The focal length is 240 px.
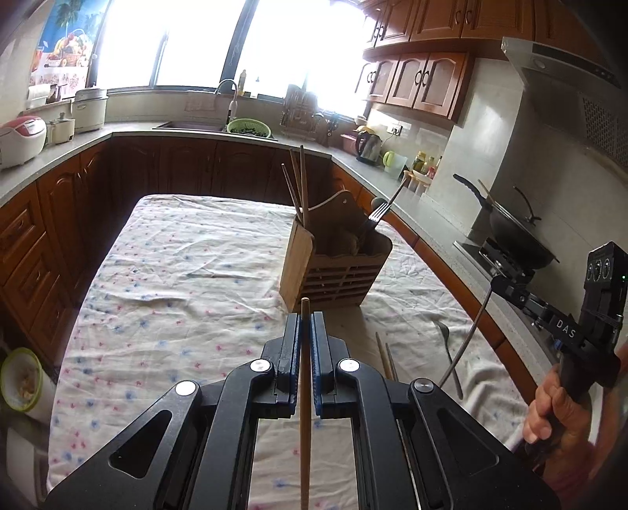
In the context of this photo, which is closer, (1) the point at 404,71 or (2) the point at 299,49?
(1) the point at 404,71

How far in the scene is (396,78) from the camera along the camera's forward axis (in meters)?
1.194

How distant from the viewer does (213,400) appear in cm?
6.3

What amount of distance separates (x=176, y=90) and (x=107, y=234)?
1.291 metres

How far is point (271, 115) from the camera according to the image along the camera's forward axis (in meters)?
1.678

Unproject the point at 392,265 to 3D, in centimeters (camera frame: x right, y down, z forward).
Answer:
(23.0, 2.0, 59.0)

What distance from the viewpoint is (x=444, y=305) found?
1.643 ft

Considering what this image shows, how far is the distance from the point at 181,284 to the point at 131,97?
203.1cm

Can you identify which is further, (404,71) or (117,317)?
(404,71)

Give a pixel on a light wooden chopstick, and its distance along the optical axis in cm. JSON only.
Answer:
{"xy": [305, 412], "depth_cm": 10.7}

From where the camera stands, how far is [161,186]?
1304 mm

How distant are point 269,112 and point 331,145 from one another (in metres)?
0.576

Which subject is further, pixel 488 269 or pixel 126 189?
pixel 126 189

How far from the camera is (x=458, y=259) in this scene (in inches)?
24.48

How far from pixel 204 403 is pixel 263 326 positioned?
285mm

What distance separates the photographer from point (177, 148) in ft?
3.915

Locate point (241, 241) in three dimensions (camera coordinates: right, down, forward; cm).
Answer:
(-12.8, -3.5, 50.1)

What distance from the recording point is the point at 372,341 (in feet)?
1.217
